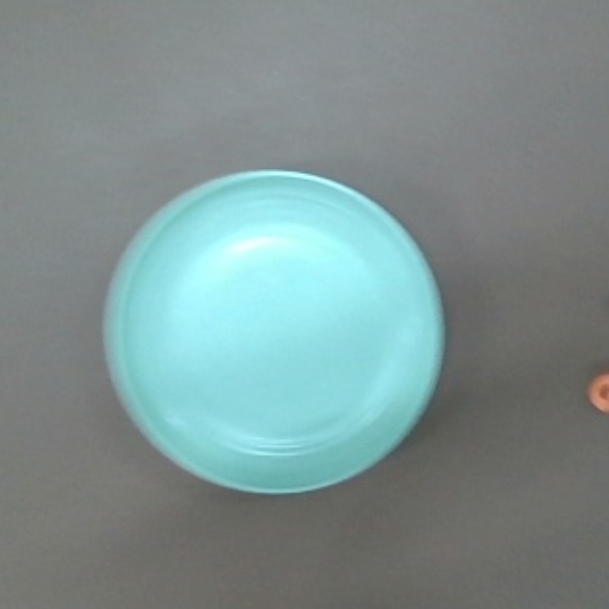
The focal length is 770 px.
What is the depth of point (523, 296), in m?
0.486
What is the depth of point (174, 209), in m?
0.448
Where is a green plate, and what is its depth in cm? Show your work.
Pixel: (274, 324)
Edges: (105, 332), (442, 332)
Apparent span = 442 − 105 = 337 px
Physical span ≈ 20.3 cm
Depth = focal length × physical span / apparent span = 770 × 20.3 / 337 = 46.4 cm
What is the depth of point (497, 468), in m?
0.508
